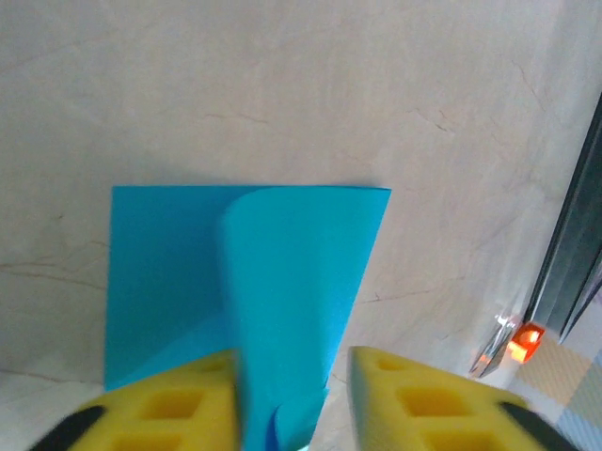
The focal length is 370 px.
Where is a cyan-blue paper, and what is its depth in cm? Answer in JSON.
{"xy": [251, 270], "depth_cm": 10.3}
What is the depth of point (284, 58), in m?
0.089
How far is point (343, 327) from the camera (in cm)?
15.1
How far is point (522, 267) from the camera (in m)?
0.339
